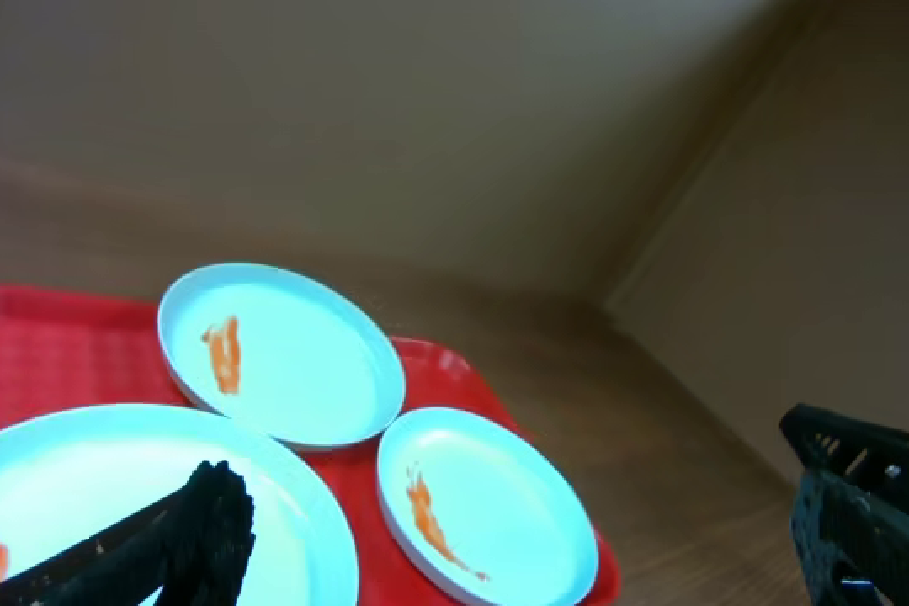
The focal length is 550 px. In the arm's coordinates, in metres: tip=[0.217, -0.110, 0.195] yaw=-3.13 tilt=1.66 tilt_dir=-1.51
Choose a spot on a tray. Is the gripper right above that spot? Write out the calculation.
Tray: at (58, 329)
Where the gripper would land: below the picture
Offset right in the picture ≈ -0.206 m
Offset up in the picture ≈ 0.230 m
Picture right, in the arm's axes = (cos(yaw), sin(yaw)) = (cos(-3.13), sin(-3.13)) = (-1.000, -0.012)
Picture up, in the arm's axes = (-sin(yaw), cos(yaw)) = (0.012, -1.000)
Move = offset right × picture right + offset up × picture up = -0.206 × (-1.000, -0.012) + 0.230 × (0.012, -1.000) = (0.209, -0.228) m
New position = tip + move = (0.217, -0.110) + (0.209, -0.228) = (0.426, -0.338) m
Length of the move = √(0.209² + (-0.228)²) = 0.309 m
Lined up (within 0.02 m)? 0.309 ≥ 0.02, so no
